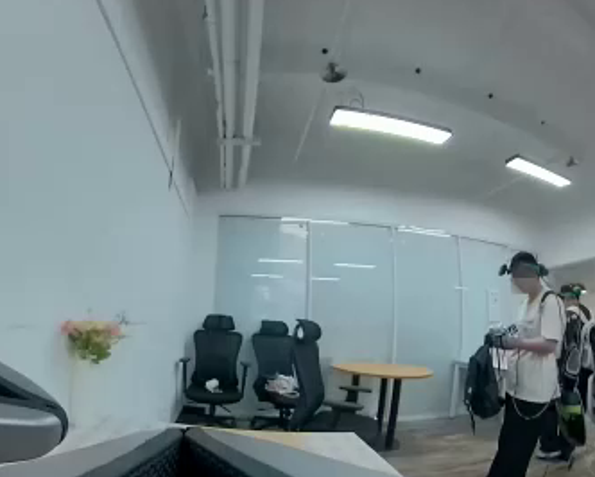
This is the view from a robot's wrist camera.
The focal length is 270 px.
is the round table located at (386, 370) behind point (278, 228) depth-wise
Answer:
no
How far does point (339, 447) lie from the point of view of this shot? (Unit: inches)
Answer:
I'd estimate 26.4 inches.
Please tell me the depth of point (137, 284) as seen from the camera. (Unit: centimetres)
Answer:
Close to 105.0 centimetres.
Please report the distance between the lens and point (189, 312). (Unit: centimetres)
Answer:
That's 237.1 centimetres.
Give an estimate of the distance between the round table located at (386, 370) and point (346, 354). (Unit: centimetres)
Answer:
The distance is about 50.8 centimetres.
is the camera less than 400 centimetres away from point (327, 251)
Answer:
yes
